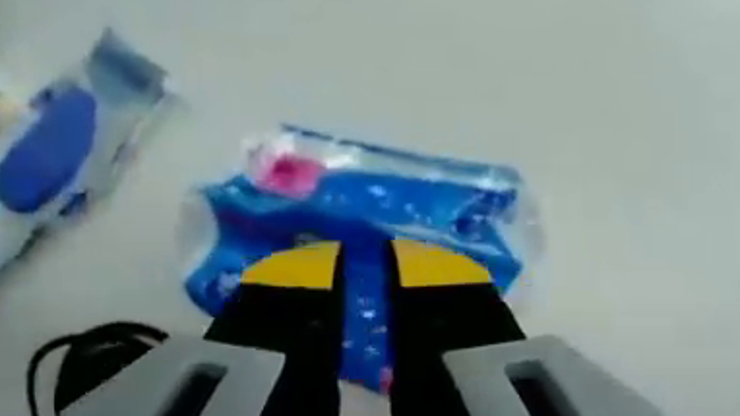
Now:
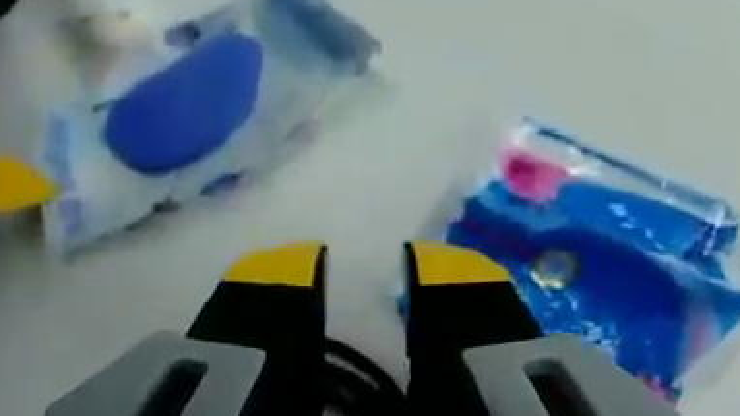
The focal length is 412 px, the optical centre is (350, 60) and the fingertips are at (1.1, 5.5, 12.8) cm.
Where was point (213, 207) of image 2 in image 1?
[72, 226]
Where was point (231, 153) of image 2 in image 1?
[78, 181]
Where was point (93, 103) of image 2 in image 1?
out of view
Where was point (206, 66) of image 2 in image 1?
[57, 120]
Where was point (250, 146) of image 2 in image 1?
[90, 171]
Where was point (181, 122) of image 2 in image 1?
[44, 167]
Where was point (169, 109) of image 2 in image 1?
[36, 159]
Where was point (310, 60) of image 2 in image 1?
[125, 96]
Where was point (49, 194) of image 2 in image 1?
out of view
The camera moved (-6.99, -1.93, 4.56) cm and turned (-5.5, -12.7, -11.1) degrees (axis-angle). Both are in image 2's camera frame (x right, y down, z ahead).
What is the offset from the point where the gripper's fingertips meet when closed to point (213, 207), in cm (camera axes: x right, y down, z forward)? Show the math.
Same point in image 1: (72, 226)
Lens distortion: too large to triangulate
Depth by eye ≈ 18.3 cm
Right of the camera ≈ -6.7 cm
Down from the camera ≈ 7.1 cm
From the fingertips = (right, down, depth) - fingertips = (-6.7, 7.1, 18.3) - (1.1, 5.5, 12.8) = (-7.8, 1.6, 5.5) cm
Between the fingers? no
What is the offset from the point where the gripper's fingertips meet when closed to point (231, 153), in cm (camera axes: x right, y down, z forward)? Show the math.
Same point in image 1: (78, 181)
Lens distortion: too large to triangulate
Depth by eye ≈ 19.1 cm
Right of the camera ≈ -5.8 cm
Down from the camera ≈ 4.5 cm
From the fingertips = (right, down, depth) - fingertips = (-5.8, 4.5, 19.1) - (1.1, 5.5, 12.8) = (-6.9, -1.0, 6.3) cm
Between the fingers? no
